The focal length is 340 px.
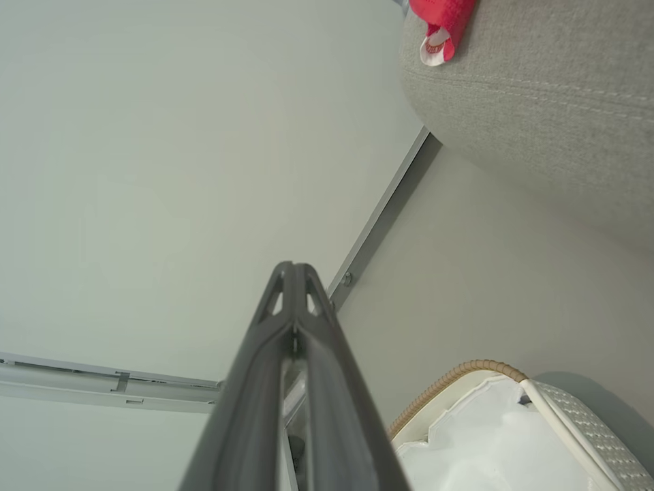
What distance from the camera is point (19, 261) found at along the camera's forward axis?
1.820ft

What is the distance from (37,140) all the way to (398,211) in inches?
28.12

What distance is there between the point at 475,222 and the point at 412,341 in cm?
24.6

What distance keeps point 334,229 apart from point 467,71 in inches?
19.80

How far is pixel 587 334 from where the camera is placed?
431 mm

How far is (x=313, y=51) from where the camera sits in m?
0.551

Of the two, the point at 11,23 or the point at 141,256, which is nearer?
the point at 11,23

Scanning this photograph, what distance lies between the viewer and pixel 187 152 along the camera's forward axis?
56.6 centimetres

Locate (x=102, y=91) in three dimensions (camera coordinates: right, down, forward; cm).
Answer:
(-35.0, -24.3, 47.6)

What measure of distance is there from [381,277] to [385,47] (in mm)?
462

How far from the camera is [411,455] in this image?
456mm

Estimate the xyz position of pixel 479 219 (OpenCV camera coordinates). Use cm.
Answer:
(25.9, -4.3, 60.7)

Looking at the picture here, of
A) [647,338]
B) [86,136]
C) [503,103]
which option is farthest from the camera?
[86,136]

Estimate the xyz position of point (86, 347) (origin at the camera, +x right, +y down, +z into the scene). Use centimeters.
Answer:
(-55.2, 23.6, 69.8)

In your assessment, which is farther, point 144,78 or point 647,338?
point 144,78

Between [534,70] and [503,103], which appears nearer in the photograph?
[534,70]

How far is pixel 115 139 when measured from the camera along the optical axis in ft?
1.692

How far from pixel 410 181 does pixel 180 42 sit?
0.543 m

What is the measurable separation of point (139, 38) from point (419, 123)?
0.508 meters

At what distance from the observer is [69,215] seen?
1.796 feet

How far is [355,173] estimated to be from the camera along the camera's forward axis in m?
0.686

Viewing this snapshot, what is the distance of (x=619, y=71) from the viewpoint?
0.161 metres

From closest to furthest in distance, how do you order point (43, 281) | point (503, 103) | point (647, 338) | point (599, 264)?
point (503, 103), point (647, 338), point (599, 264), point (43, 281)
